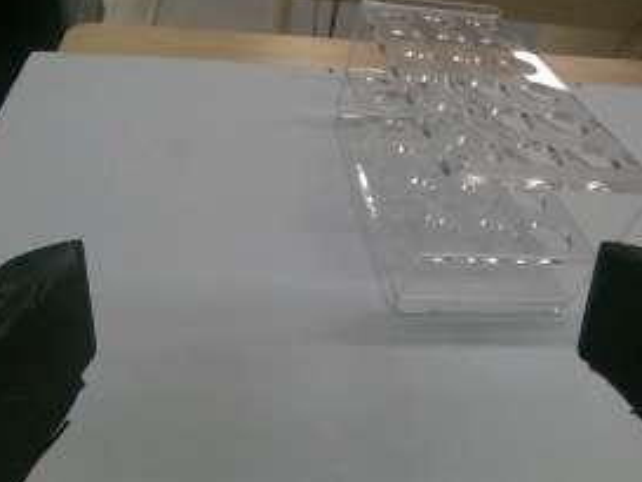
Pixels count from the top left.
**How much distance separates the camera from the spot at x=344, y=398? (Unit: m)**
About 0.183 m.

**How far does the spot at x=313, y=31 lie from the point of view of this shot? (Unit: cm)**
About 152.0 cm.

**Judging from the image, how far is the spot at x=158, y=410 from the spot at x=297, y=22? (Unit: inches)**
About 60.2 in.

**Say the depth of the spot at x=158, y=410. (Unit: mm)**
About 166 mm.

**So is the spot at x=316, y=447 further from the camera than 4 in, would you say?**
Yes.

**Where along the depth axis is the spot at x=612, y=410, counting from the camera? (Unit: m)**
About 0.201 m.

